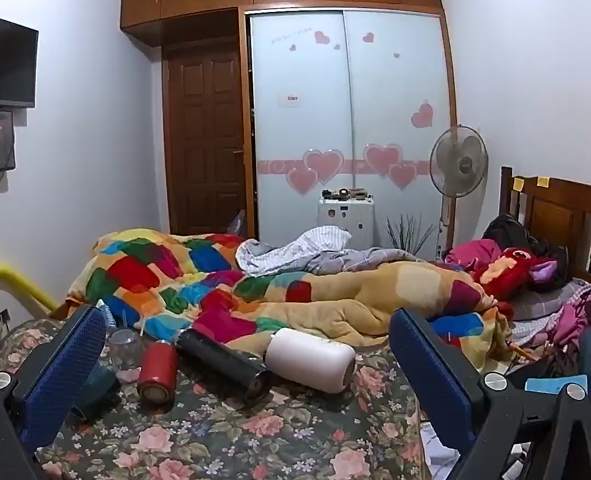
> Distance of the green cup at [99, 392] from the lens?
0.42 m.
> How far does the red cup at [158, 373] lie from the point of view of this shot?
Approximately 0.47 m.
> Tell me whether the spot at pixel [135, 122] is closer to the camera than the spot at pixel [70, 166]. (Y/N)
N
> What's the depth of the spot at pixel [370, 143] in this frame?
Looks like 2.30 m.
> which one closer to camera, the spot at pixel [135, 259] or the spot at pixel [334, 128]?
It looks like the spot at pixel [135, 259] is nearer.
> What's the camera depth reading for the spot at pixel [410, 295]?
0.85 m.
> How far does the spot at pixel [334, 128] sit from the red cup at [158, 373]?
I get 2.13 m.
